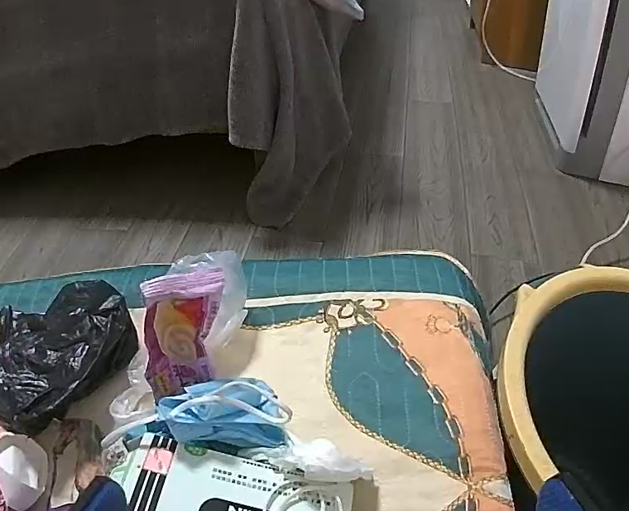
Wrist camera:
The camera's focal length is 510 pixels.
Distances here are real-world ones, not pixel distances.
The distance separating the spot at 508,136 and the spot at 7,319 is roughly one hundred eight centimetres.
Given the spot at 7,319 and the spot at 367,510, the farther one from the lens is the spot at 7,319.
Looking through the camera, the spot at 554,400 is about forty-five centimetres away.
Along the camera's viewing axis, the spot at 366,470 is twenty-seven centimetres out.
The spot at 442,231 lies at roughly eighty-four centimetres from the camera.
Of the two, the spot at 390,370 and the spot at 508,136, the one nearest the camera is the spot at 390,370.
